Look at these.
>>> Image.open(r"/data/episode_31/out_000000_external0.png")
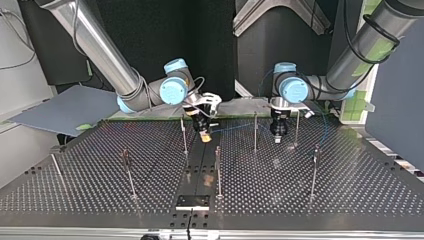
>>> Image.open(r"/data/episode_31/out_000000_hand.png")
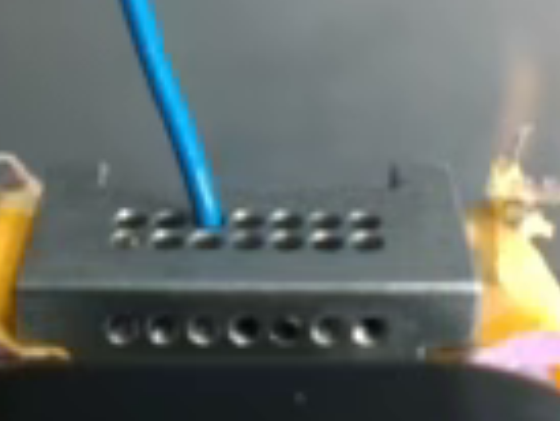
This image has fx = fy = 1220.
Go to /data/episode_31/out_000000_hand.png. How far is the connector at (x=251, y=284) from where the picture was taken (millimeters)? 111
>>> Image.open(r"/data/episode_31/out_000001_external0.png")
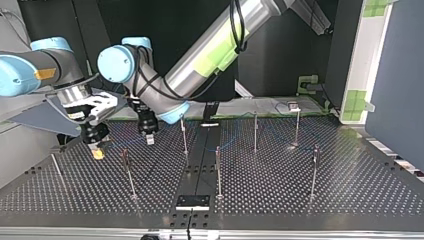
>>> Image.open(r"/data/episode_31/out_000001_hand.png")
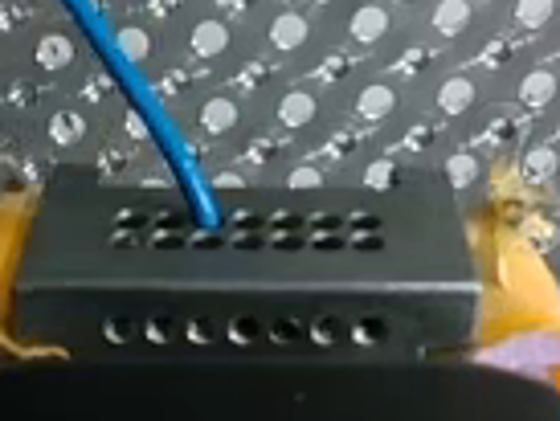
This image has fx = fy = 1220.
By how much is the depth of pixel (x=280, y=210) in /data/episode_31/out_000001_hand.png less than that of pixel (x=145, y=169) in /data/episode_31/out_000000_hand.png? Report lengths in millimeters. 104
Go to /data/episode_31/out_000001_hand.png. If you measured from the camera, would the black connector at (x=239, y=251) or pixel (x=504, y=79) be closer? black connector at (x=239, y=251)
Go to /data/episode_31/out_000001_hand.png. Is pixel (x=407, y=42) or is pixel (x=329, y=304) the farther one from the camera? pixel (x=407, y=42)
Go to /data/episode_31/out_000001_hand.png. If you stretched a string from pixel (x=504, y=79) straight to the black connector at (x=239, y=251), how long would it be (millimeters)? 192
